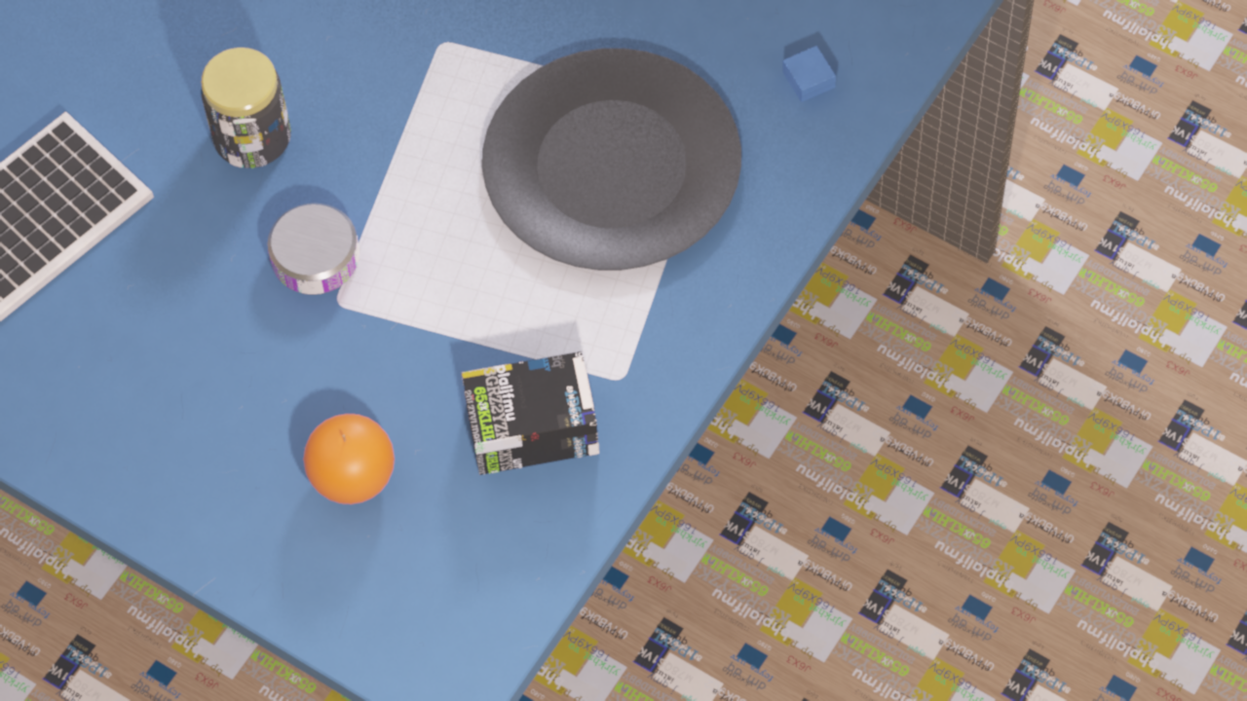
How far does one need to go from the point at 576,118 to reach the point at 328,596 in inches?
21.66

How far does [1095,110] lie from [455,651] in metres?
1.33

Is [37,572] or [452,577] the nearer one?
[452,577]

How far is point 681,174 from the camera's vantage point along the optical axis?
314.3 cm

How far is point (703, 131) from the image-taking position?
10.357ft

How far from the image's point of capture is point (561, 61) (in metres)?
3.19

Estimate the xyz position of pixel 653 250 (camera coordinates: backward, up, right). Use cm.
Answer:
(-309.3, 9.5, 2.8)

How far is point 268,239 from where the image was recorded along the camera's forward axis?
3.09 meters

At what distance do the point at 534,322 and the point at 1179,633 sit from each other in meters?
0.92

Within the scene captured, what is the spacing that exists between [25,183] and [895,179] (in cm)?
108.6

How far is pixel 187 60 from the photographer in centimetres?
322.3

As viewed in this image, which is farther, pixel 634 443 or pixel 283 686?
pixel 283 686

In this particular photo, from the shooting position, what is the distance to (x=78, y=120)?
10.479 ft

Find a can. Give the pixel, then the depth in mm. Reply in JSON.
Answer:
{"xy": [314, 248], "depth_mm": 3079}

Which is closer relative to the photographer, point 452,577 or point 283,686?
point 452,577

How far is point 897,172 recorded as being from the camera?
374.4 centimetres

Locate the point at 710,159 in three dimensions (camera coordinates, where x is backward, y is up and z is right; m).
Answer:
(-3.142, 0.185, 0.084)

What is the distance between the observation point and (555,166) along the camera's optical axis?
10.336 feet

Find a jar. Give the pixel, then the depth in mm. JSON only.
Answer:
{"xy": [245, 108], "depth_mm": 3069}
